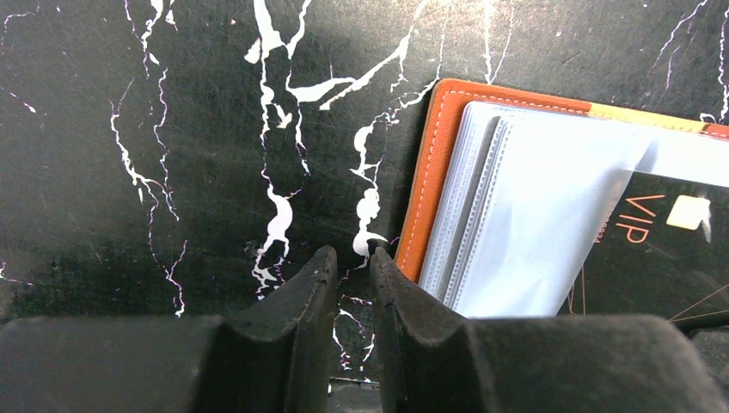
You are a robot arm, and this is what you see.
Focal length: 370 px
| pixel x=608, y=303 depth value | 15 centimetres |
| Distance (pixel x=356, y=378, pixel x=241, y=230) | 9 centimetres |
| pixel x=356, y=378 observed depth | 18 centimetres |
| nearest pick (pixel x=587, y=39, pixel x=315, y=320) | pixel x=315, y=320 |
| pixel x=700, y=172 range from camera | 13 centimetres |
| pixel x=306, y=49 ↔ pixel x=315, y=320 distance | 8 centimetres |
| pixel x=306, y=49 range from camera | 12 centimetres |
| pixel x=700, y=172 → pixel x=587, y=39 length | 6 centimetres |
